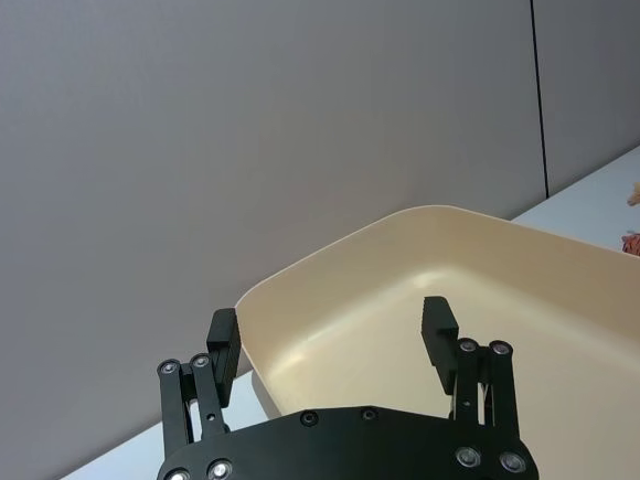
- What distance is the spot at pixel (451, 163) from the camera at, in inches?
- 18.6 in.
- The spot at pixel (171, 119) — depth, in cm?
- 32.5 cm.
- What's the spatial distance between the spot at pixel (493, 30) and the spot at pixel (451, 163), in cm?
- 14.2 cm.
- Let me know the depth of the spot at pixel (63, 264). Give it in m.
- 0.317 m.
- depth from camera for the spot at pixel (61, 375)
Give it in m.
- 0.338 m.
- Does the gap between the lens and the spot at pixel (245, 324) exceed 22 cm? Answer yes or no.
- Yes.
